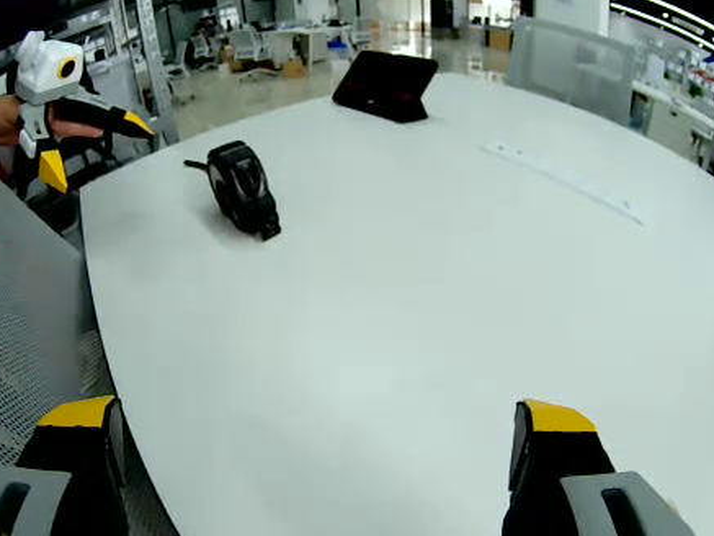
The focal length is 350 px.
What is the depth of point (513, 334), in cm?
22.9
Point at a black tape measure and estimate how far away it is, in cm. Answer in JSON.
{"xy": [236, 172], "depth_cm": 33.5}
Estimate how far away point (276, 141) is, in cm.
56.0
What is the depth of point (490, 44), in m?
4.532
